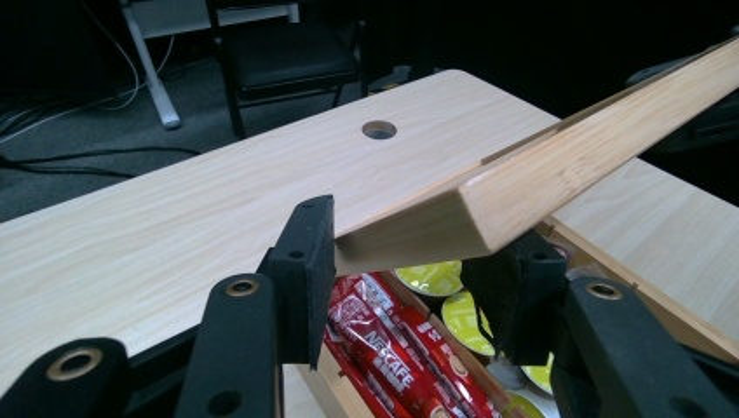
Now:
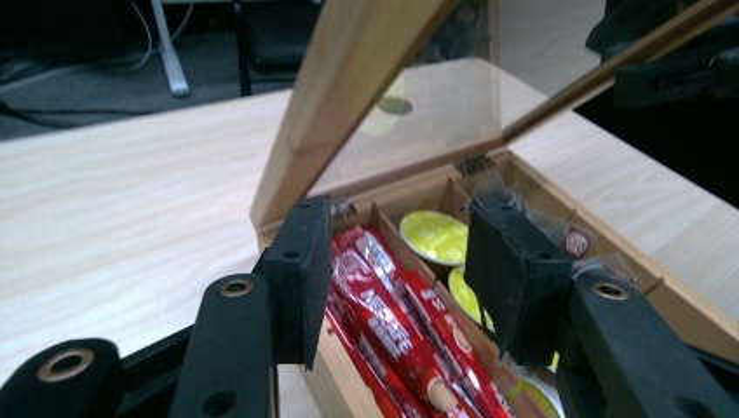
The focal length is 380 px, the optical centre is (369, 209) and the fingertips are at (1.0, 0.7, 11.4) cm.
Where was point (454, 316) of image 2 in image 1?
[449, 344]
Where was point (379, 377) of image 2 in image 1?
[387, 408]
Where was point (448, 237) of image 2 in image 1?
[439, 269]
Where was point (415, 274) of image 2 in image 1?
[411, 308]
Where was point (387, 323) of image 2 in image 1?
[389, 361]
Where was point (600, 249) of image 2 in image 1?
[579, 261]
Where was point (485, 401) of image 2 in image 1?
out of view
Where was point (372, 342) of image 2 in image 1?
[378, 378]
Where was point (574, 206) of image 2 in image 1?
[552, 223]
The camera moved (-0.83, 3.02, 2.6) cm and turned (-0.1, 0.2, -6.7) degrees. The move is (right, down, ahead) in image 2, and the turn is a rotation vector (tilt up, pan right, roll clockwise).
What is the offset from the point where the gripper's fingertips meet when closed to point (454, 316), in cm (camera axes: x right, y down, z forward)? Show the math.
Match in image 1: (449, 344)
Lens distortion: small
With the camera's turn undone = (449, 344) rotated by (0.1, -0.2, 6.7) degrees = (431, 351)
Parallax in y = 351 - 316 = 35 px
Pixels from centre = 351 - 209 = 142 px
Depth = (focal length × move down - pixels from centre × move ahead) / parallax = (380 × 3.02 - 142 × 2.6) / 35 = (1147.6 - 369.2) / 35 = 778.4 / 35 = 22.2 cm
Right of the camera = (x - centre x) × depth / focal length = (454 - 369) × 22.2 / 380 = 5.0 cm
Down from the camera = (y - centre y) × depth / focal length = (316 - 209) × 22.2 / 380 = 6.3 cm
Offset = (right, down, depth) - fingertips = (5.0, 6.3, 22.2) - (1.0, 0.7, 11.4) = (4.0, 5.6, 10.8) cm
Between the fingers? no
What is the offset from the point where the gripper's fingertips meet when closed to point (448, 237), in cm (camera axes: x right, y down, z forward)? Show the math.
Match in image 1: (439, 269)
Lens distortion: small
With the camera's turn undone = (439, 269) rotated by (0.1, -0.2, 6.7) degrees = (430, 276)
Parallax in y = 276 - 237 = 39 px
Pixels from centre = 276 - 209 = 67 px
Depth = (focal length × move down - pixels from centre × move ahead) / parallax = (380 × 3.02 - 67 × 2.6) / 39 = (1147.6 - 174.2) / 39 = 973.4 / 39 = 25.0 cm
Right of the camera = (x - centre x) × depth / focal length = (448 - 369) × 25.0 / 380 = 5.2 cm
Down from the camera = (y - centre y) × depth / focal length = (237 - 209) × 25.0 / 380 = 1.8 cm
Offset = (right, down, depth) - fingertips = (5.2, 1.8, 25.0) - (1.0, 0.7, 11.4) = (4.2, 1.1, 13.6) cm
Between the fingers? no
